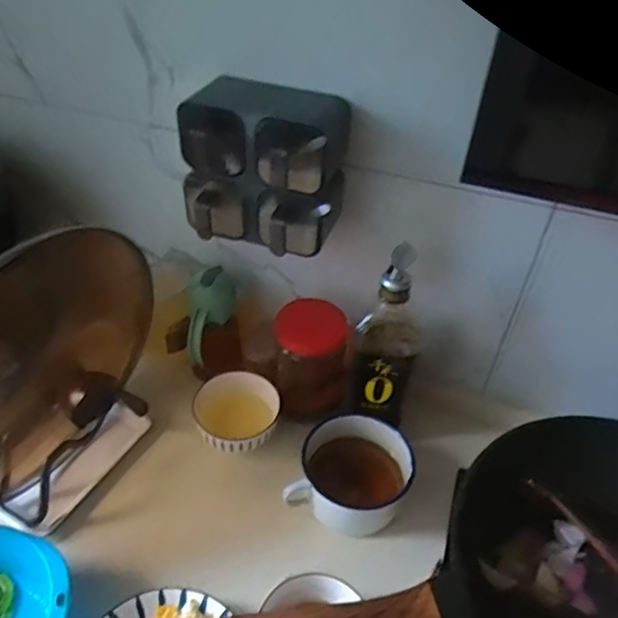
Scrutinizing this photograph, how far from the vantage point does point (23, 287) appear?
0.768 meters

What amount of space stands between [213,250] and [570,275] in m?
0.522

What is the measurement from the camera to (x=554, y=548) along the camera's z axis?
60.4 cm

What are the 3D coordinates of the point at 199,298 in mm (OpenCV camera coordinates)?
(-149, -14, 765)

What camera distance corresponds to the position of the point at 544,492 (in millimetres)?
577

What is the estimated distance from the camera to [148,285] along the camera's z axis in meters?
0.738

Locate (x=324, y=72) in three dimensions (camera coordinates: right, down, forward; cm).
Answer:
(3.5, -54.7, 129.8)

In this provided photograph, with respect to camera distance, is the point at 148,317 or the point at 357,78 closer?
the point at 148,317

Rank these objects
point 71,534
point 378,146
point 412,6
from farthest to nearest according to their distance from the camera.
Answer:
1. point 378,146
2. point 412,6
3. point 71,534

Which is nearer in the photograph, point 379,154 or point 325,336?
point 325,336

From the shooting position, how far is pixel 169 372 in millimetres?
869

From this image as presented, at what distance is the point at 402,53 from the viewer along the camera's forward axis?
1292 millimetres

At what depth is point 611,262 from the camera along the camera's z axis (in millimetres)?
770

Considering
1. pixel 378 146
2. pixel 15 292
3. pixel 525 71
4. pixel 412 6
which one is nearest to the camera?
pixel 525 71

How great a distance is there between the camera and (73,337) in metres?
0.695

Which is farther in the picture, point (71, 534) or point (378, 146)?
point (378, 146)

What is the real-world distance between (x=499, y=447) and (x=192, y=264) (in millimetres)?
506

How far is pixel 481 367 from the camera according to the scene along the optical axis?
79.6cm

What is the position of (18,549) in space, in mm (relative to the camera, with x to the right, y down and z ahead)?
(-316, 262, 613)

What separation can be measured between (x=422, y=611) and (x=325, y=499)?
10.03 inches

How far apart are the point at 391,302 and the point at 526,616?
0.347m

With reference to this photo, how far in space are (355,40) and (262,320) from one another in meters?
0.769

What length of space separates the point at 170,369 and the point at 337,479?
1.047 feet
